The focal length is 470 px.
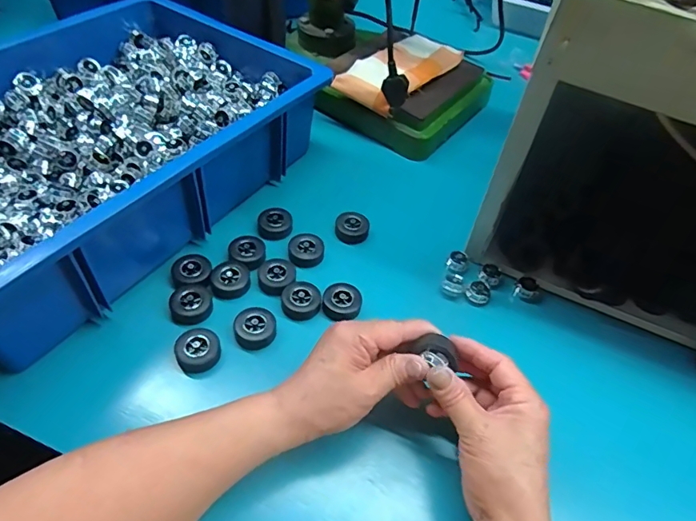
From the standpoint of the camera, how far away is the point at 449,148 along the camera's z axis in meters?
0.661

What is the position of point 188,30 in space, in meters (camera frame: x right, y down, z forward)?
(-0.213, -0.306, 0.621)

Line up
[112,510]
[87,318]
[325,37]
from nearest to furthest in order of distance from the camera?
[112,510] < [87,318] < [325,37]

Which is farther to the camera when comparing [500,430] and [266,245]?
[266,245]

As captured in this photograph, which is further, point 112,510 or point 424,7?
point 424,7

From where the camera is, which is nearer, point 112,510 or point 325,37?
point 112,510

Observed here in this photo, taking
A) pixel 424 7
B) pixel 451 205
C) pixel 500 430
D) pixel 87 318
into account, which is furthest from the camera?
pixel 424 7

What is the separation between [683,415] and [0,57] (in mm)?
814

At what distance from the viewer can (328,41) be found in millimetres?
724

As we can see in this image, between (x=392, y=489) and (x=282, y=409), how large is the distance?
0.108 metres

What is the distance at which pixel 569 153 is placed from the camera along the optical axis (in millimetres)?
460

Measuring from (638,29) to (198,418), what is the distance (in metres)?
0.408

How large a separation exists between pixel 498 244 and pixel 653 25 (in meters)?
0.237

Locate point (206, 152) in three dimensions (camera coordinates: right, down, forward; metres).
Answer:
(-0.129, -0.099, 0.424)

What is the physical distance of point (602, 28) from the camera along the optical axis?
1.079ft

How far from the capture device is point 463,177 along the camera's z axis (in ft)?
2.053

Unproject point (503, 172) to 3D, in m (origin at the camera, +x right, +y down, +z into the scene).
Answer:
(0.144, -0.082, 0.432)

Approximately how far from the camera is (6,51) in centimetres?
53.6

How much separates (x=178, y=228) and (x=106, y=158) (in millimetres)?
134

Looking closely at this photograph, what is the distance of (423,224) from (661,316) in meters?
0.269

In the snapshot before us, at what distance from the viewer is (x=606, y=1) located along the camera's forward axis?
0.319 meters

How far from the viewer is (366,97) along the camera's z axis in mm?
625

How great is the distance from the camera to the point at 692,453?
0.424 meters
